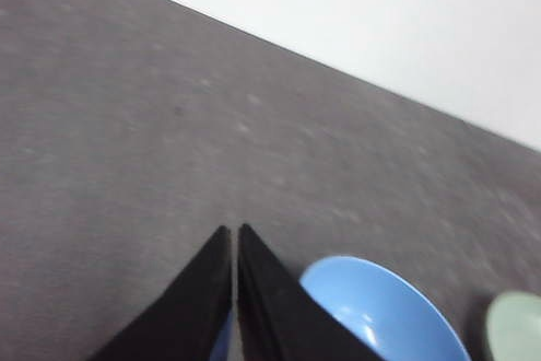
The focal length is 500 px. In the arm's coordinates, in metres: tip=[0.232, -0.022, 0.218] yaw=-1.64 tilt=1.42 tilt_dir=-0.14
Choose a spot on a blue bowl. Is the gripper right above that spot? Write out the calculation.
Blue bowl: pixel (386, 318)
Where the gripper would land: below the image
Gap right in the image ≈ 0.194 m
Gap up in the image ≈ 0.160 m
Image right, in the arm's axes = (cos(yaw), sin(yaw)) = (cos(-1.64), sin(-1.64)) = (-0.069, -0.998)
Image up, in the arm's axes = (-sin(yaw), cos(yaw)) = (0.998, -0.069)
Move = gap right × image right + gap up × image up = 0.194 × (-0.069, -0.998) + 0.160 × (0.998, -0.069) = (0.146, -0.205) m
New position = tip + move = (0.232, -0.022) + (0.146, -0.205) = (0.378, -0.227) m
Distance to move = √(0.146² + (-0.205)²) = 0.252 m
Lined up (within 0.02 m)? 0.252 ≥ 0.02, so no
